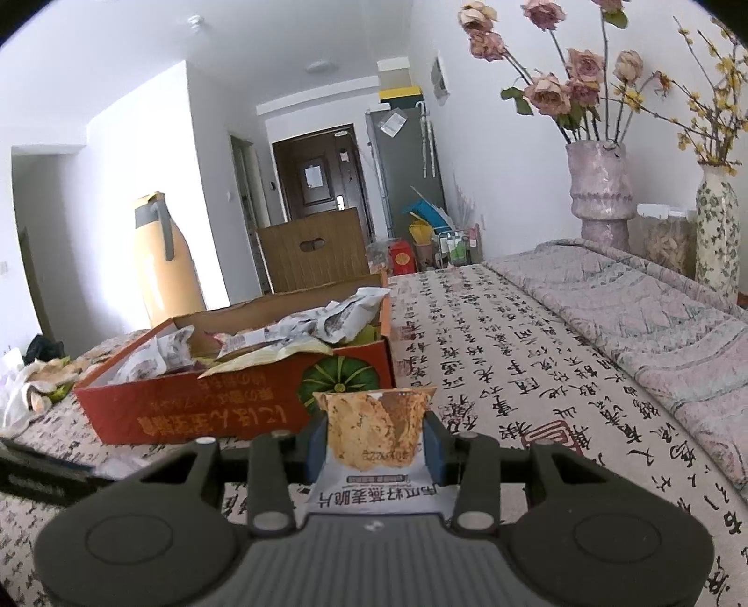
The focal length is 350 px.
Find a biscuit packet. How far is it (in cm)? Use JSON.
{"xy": [375, 470], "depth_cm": 12.2}
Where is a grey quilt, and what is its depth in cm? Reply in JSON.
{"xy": [663, 323], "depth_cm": 28.6}
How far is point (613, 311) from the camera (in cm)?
34.2
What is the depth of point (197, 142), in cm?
235.8
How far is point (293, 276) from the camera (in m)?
1.25
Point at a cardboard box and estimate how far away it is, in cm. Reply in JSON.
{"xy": [318, 249], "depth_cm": 126.4}
